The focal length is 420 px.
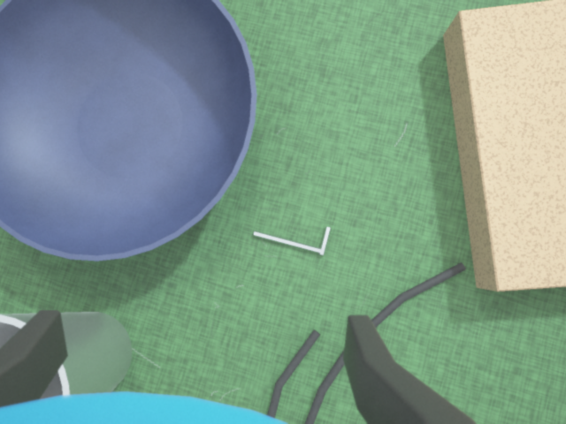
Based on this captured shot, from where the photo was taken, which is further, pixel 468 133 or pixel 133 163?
pixel 133 163

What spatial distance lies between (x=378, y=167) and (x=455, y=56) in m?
0.08

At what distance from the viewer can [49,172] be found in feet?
0.90

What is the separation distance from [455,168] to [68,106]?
26.5 centimetres

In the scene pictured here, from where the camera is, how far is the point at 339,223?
0.27 m

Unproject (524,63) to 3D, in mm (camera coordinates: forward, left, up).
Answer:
(250, -141, 87)

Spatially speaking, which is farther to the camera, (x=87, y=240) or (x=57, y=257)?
(x=57, y=257)

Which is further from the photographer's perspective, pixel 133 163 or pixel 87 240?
pixel 133 163

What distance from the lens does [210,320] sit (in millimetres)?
270

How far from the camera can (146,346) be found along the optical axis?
10.62 inches

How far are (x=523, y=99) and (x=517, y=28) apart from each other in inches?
1.71

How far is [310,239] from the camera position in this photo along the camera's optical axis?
0.27 m

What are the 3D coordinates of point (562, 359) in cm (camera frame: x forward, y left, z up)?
(26.0, -16.9, -9.0)

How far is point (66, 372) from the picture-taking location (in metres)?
0.18

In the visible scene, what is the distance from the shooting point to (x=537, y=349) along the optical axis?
261 mm

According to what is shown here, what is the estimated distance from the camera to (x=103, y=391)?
0.722ft

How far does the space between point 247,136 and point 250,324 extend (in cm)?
12.1
